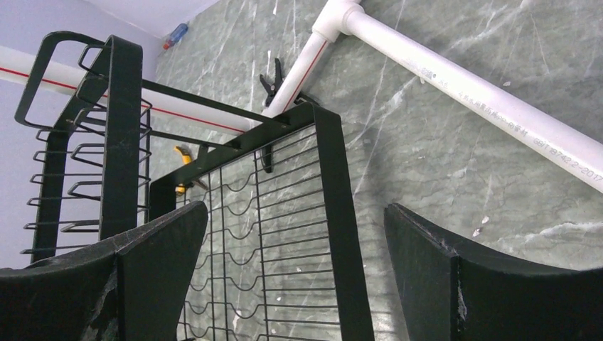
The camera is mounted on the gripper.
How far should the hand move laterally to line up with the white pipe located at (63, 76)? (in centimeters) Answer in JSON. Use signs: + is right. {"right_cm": -20.1}
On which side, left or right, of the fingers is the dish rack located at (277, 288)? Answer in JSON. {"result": "left"}
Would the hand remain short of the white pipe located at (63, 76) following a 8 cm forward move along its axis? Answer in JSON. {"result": true}
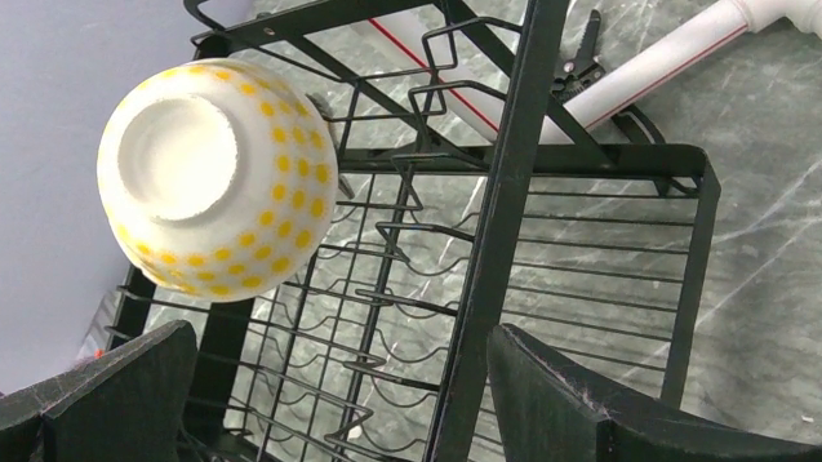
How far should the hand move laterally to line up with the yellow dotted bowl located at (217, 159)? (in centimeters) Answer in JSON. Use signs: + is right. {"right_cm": -5.4}
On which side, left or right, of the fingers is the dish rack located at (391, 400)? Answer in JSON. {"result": "right"}
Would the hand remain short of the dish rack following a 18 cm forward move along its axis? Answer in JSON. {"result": false}
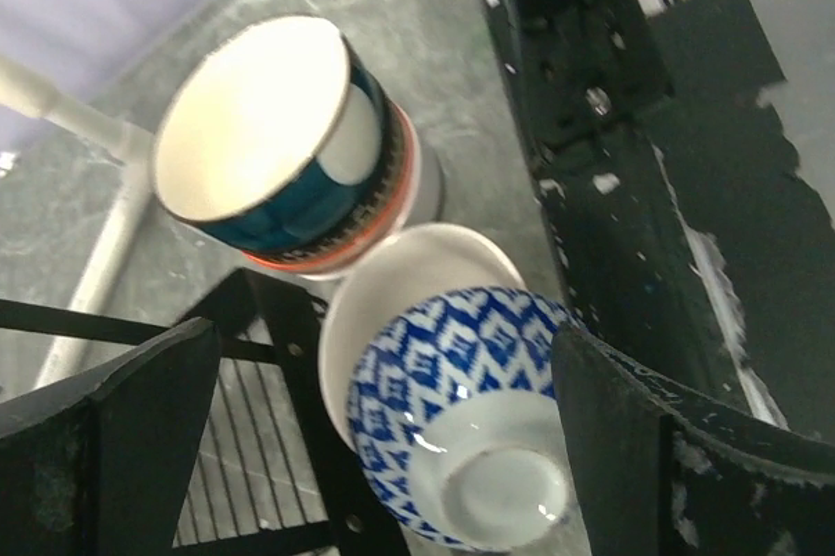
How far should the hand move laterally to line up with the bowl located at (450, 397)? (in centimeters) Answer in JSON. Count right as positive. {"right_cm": 2.1}
